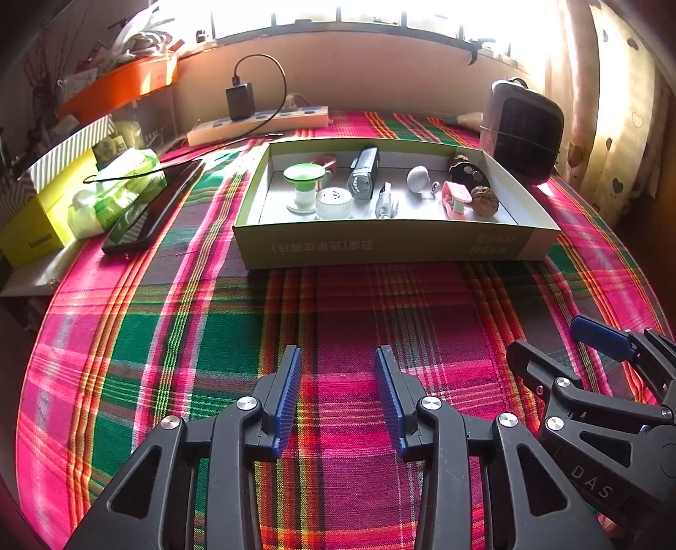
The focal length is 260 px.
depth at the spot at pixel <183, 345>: 5.2 inches
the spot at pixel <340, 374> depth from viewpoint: 4.9 inches
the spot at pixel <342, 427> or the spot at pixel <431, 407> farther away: The spot at pixel <342, 427>
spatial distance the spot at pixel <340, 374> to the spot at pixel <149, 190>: 12.9 inches
